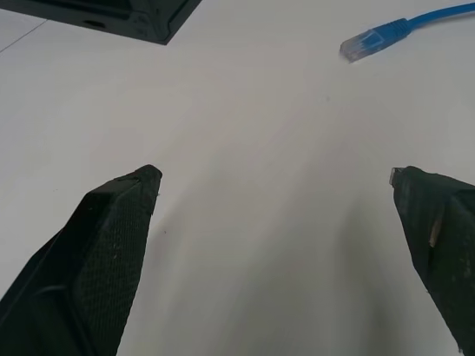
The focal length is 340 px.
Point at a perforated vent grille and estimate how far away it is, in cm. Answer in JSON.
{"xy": [107, 281], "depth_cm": 6.7}
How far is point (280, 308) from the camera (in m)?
0.123
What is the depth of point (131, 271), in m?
0.080
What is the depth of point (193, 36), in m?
0.224
